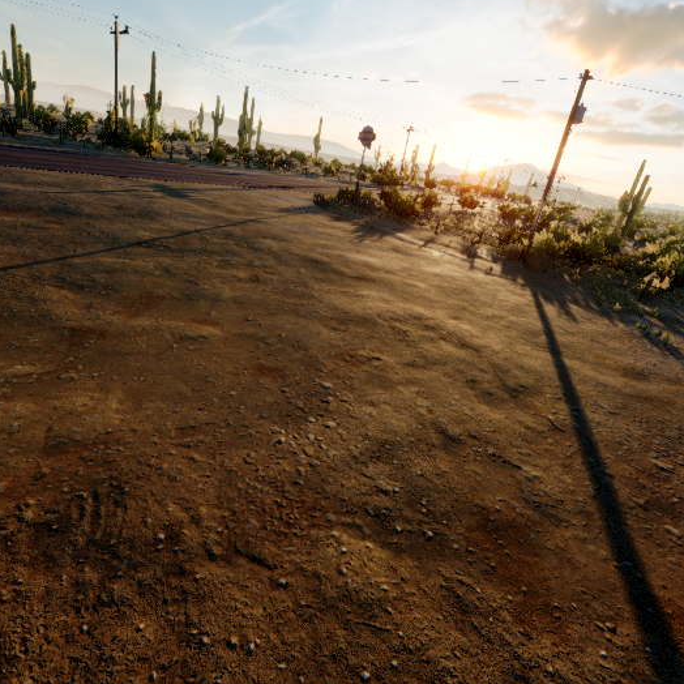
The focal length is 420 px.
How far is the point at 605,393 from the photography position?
7.89 m

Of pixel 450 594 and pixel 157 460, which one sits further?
pixel 157 460

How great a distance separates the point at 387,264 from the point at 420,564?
1099 centimetres

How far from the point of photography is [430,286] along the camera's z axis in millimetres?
12546

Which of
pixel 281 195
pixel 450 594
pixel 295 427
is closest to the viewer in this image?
pixel 450 594

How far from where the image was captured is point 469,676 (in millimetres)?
3065

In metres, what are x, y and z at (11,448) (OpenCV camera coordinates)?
(-3.23, 1.03, 4.22)

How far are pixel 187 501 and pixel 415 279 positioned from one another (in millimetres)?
10259

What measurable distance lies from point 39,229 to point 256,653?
1160 cm

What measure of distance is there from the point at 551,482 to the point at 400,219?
20153 mm

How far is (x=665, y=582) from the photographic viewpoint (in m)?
4.14

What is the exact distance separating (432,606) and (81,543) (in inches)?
113

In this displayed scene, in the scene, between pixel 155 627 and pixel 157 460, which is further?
pixel 157 460

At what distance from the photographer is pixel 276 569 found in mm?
3556

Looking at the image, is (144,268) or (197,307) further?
(144,268)

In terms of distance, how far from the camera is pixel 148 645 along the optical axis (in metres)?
2.90

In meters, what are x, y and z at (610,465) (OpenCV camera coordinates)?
(3.69, 1.68, 5.75)

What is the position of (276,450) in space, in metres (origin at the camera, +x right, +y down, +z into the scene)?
(-0.75, 1.23, 4.87)

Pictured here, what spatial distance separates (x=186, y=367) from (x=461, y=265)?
12.8m

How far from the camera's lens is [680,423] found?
7362 mm

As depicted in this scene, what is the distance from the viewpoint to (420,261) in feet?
50.6

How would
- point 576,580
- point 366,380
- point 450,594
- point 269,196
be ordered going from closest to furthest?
point 450,594, point 576,580, point 366,380, point 269,196

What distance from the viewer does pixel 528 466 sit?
5403 mm
